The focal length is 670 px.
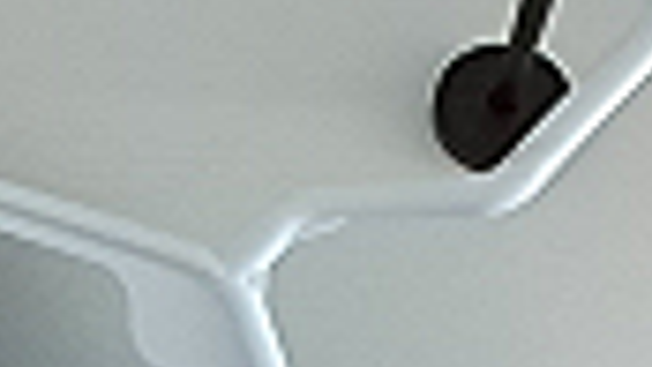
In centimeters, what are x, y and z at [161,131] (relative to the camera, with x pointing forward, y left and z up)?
(22.4, 5.3, 1.7)

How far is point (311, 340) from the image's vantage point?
19.4 cm

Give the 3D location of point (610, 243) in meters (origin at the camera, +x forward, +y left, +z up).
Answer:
(0.195, -0.086, -0.018)

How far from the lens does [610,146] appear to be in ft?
0.676

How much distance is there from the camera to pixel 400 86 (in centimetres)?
22.2

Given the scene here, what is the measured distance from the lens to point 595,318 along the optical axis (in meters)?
0.187

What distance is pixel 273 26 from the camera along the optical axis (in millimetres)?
234

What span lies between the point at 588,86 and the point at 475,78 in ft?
0.124

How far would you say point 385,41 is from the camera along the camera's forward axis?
0.228m

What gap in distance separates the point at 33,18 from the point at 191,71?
0.060 m

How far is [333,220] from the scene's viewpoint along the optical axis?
207 millimetres

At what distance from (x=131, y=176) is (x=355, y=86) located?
0.254 feet

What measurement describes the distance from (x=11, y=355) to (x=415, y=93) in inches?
5.81

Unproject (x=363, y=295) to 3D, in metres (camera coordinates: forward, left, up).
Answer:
(0.197, -0.011, -0.033)

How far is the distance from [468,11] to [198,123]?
9.8 cm

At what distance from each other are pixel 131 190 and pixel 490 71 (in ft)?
0.391

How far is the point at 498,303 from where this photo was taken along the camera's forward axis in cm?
19.2

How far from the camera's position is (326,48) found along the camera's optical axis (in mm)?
229
